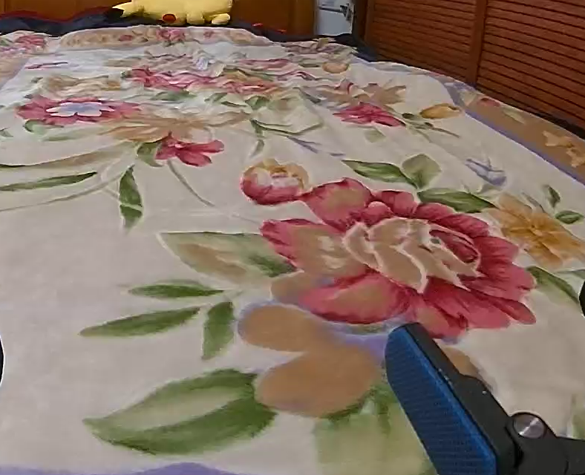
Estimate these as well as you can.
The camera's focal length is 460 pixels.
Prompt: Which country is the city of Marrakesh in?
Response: Marrakesh is in Morocco.

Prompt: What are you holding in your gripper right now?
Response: I don't see anything held in my gripper.

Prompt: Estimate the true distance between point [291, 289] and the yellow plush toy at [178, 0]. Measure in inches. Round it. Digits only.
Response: 61

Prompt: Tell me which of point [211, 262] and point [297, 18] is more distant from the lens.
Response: point [297, 18]

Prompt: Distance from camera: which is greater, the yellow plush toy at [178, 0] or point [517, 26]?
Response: yellow plush toy at [178, 0]

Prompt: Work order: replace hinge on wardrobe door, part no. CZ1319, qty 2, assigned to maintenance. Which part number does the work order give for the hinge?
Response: CZ1319

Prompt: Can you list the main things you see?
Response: Floral bedspread, yellow object, brown slatted panel

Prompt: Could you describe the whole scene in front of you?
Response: A pale cloth printed with large red, pink and tan flowers and green leaves stretches away from me. At the far end there is something yellow, and a brown slatted wooden surface stands on the right. Part of my blue and black gripper shows at the bottom.

